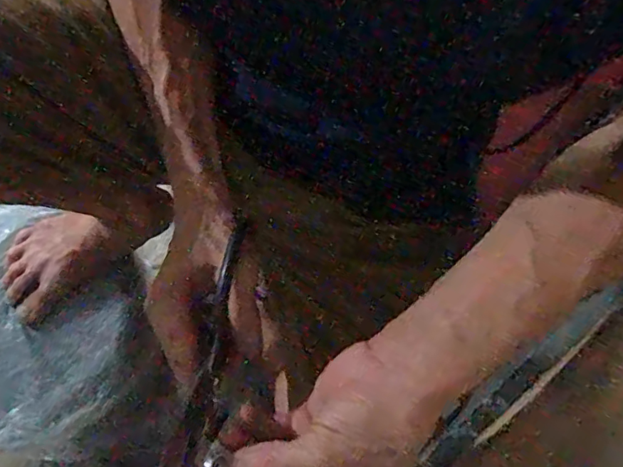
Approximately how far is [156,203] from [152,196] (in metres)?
0.01

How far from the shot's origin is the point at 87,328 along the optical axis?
544 mm

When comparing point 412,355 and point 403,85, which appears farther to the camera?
point 403,85

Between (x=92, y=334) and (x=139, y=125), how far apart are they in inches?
10.17

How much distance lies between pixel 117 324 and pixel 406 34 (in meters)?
0.43

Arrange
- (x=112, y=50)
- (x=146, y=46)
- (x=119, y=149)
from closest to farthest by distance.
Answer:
1. (x=146, y=46)
2. (x=112, y=50)
3. (x=119, y=149)

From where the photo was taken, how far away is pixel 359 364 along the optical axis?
11.39 inches

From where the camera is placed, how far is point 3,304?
20.80 inches

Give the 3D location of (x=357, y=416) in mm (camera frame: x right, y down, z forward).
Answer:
(23, 96, 263)

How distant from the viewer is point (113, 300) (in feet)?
1.83

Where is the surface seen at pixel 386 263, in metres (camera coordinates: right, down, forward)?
(0.053, 0.023, 0.379)

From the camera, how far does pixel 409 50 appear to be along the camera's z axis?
37.2 centimetres

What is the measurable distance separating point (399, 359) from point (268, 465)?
3.62 inches

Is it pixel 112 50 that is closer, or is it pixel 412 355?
pixel 412 355

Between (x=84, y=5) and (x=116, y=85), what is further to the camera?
(x=116, y=85)

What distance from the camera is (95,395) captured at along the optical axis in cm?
53.8

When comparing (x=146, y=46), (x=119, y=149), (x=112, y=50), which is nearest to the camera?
(x=146, y=46)

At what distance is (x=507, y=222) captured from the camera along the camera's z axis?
0.34 m

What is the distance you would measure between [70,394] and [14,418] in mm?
65

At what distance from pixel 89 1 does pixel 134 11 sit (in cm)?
4.6

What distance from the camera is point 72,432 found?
518 millimetres

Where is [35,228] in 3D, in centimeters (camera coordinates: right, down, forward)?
(-33.7, -0.7, 55.3)

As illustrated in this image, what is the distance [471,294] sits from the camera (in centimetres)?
30.1
